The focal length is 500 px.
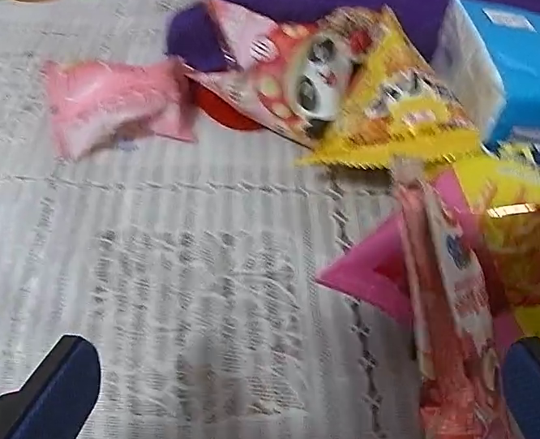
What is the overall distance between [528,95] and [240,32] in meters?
0.128

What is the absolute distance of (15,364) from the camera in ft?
0.499

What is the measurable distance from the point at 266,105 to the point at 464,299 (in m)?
0.124

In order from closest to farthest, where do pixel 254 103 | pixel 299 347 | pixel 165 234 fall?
pixel 299 347
pixel 165 234
pixel 254 103

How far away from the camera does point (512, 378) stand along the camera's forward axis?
100 mm

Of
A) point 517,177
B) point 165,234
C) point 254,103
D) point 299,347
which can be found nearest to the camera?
point 517,177

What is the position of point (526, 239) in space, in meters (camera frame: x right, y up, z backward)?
(0.081, -0.007, -0.143)

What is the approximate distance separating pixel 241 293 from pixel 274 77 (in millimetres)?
92

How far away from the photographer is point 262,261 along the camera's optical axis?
19.0 centimetres

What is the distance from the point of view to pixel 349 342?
16.9 cm

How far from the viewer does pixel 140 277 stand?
0.180 metres

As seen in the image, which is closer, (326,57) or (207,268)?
(207,268)

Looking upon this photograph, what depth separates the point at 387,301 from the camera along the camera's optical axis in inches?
6.11

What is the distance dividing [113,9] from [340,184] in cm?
19.7

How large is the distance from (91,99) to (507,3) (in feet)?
1.116

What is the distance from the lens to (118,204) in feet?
0.658

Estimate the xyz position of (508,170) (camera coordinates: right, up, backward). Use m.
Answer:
(0.077, 0.016, -0.147)

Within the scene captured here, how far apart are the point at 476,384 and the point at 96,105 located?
18.8cm

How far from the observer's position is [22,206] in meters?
0.195

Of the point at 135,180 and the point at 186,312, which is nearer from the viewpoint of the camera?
the point at 186,312

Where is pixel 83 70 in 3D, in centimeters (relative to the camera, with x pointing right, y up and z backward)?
(-8.9, 6.9, -21.7)

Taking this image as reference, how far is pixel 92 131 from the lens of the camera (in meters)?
0.212

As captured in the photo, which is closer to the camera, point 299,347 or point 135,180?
point 299,347
